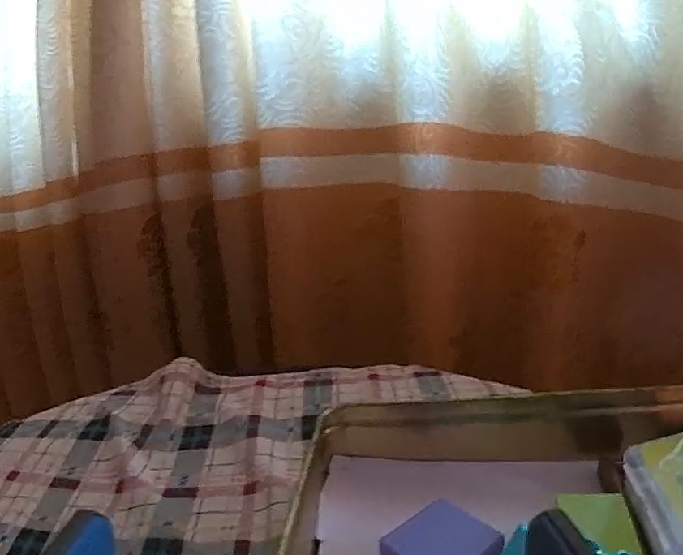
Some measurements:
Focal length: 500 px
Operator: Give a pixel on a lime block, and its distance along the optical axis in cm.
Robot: (600, 521), 16 centimeters
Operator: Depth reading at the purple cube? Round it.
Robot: approx. 17 centimeters
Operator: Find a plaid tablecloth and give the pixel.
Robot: (137, 491)
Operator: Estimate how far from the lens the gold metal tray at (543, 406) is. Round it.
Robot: approx. 23 centimeters
